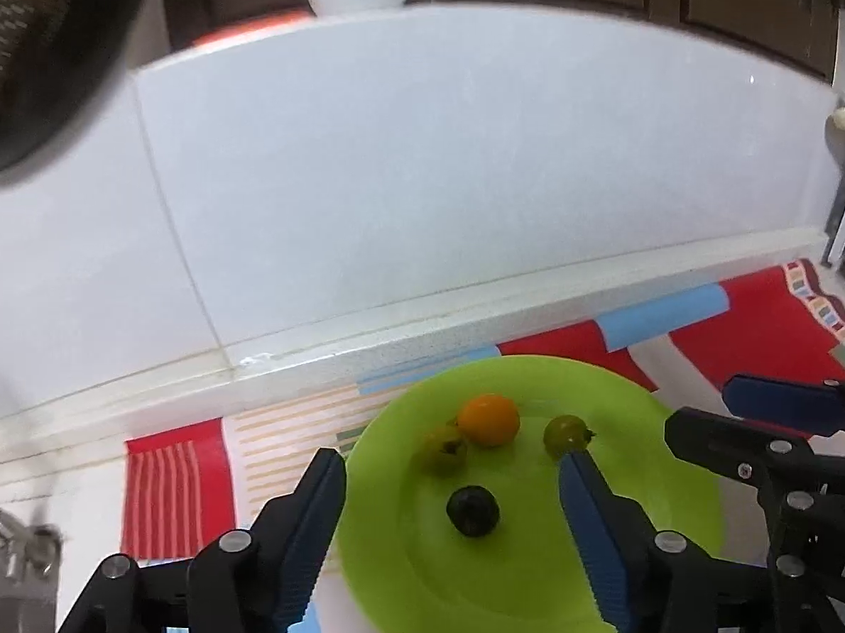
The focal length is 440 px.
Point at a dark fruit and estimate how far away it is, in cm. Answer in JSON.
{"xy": [473, 509], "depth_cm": 21.4}
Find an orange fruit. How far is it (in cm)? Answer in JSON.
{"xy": [490, 420], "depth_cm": 25.5}
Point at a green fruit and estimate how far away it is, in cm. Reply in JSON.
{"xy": [442, 450], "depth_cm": 24.3}
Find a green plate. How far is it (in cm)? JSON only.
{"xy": [529, 631], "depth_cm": 17.7}
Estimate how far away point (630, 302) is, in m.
0.347
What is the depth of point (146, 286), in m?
0.217
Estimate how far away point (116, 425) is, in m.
0.249
